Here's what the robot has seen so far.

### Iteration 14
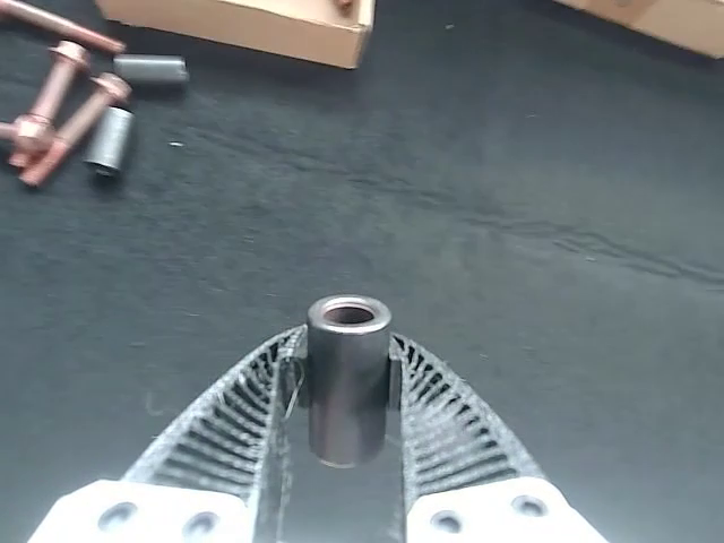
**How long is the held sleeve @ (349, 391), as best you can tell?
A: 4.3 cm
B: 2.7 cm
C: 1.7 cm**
A: 4.3 cm

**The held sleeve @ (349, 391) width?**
2.1 cm


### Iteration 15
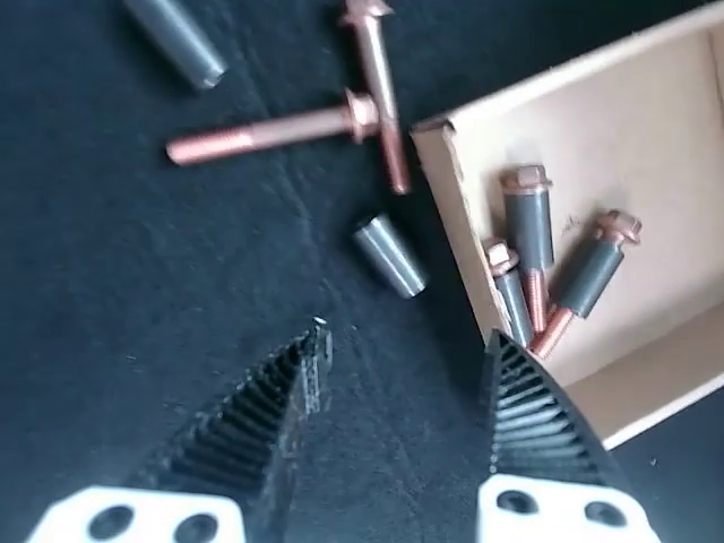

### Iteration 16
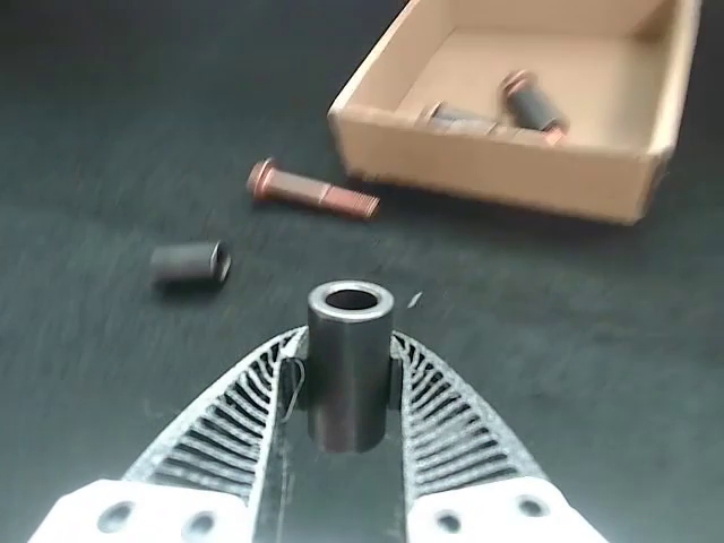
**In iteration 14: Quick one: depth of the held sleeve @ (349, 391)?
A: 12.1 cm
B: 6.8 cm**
A: 12.1 cm

